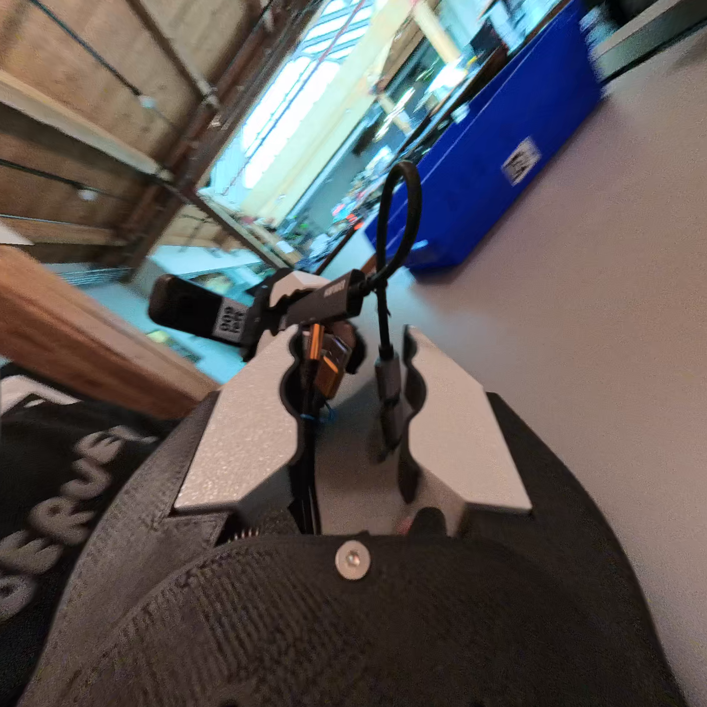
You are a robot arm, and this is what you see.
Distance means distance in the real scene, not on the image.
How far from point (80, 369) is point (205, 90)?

The vector from point (205, 90) to point (80, 369) has a length of 15.4 ft.

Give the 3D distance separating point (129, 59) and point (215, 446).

The distance of point (129, 59) from point (215, 446) is about 15.7 ft.

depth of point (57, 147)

The distance between the lens and point (57, 147) is 9.9 ft.

